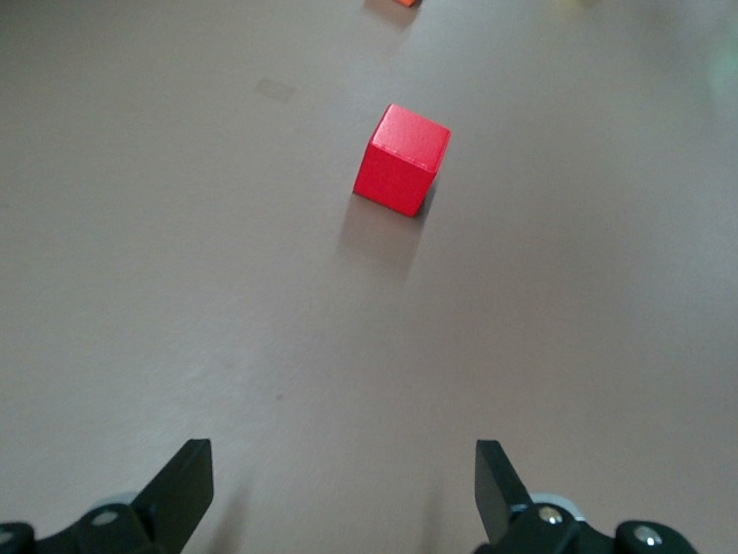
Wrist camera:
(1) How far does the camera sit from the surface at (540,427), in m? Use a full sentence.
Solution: The surface at (540,427) has a depth from the camera of 0.266 metres.
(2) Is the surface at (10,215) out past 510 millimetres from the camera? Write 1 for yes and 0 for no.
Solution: 0
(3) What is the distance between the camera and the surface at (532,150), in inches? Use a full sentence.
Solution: The depth of the surface at (532,150) is 16.2 inches.
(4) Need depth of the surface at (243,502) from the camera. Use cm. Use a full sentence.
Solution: Along the camera's viewing axis, the surface at (243,502) is 20.5 centimetres out.
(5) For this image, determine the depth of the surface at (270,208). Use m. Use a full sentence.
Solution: In this image, the depth of the surface at (270,208) is roughly 0.296 metres.
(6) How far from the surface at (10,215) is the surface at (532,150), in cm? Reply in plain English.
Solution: Straight-line distance, the surface at (532,150) to the surface at (10,215): 39.4 centimetres.
